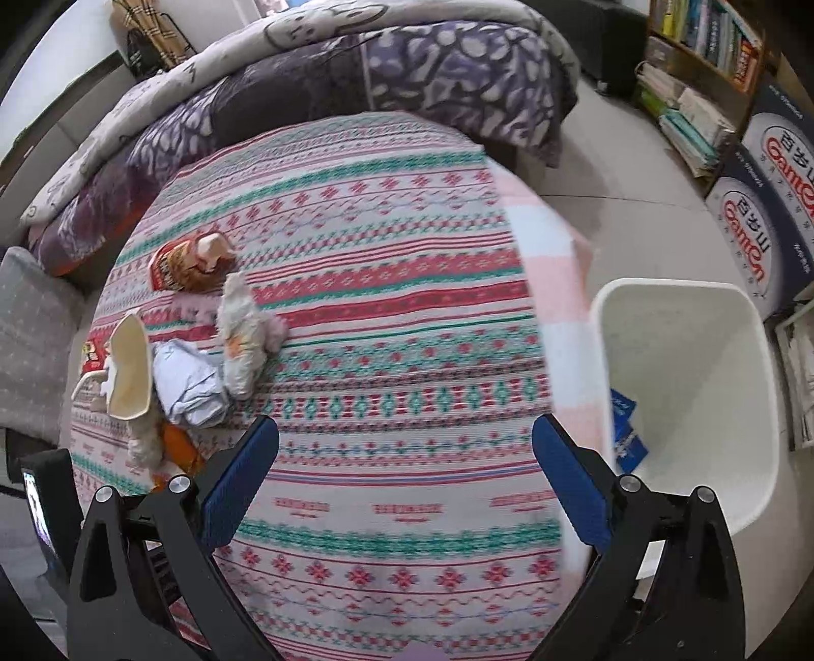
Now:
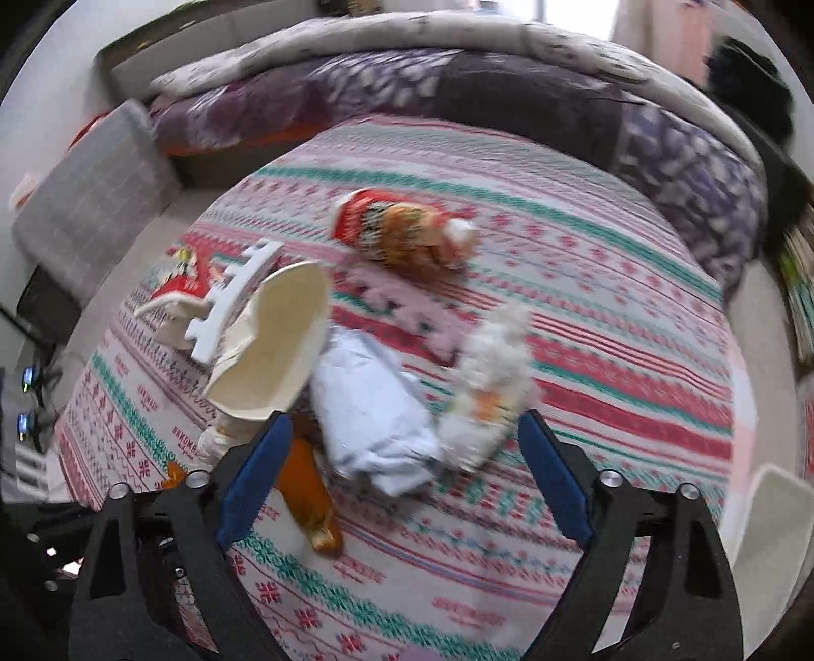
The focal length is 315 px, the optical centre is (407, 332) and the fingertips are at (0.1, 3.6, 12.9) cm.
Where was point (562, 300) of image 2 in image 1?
[302, 246]
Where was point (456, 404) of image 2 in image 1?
[225, 355]
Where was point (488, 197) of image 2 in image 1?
[242, 200]
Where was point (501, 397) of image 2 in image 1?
[240, 337]
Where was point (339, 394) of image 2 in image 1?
[161, 379]
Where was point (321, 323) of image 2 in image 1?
[148, 345]
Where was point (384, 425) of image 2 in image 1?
[182, 385]
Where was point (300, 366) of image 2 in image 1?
[149, 375]
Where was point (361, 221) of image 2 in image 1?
[161, 271]
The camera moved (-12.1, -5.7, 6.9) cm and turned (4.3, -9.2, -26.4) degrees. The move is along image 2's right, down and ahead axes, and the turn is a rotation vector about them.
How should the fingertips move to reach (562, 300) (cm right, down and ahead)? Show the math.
Same point in image 1: (302, 246)
Lens distortion: too large to triangulate
Depth ≈ 20.0 cm
Right of the camera ≈ 10.9 cm
Down from the camera ≈ -2.2 cm
From the fingertips = (right, down, depth) - fingertips = (10.9, -2.2, 20.0) - (0.1, 3.6, 12.9) = (10.8, -5.8, 7.1) cm
Between the fingers? no
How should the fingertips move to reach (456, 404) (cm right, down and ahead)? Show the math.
Same point in image 1: (225, 355)
Lens distortion: too large to triangulate
Depth ≈ 15.0 cm
Right of the camera = (x - centre x) · depth / focal length = (456 - 407) · 15.0 / 315 = 2.3 cm
Down from the camera = (y - centre y) · depth / focal length = (404 - 332) · 15.0 / 315 = 3.4 cm
From the fingertips = (right, down, depth) - fingertips = (2.3, 3.4, 15.0) - (0.1, 3.6, 12.9) = (2.2, -0.2, 2.1) cm
Between the fingers? no
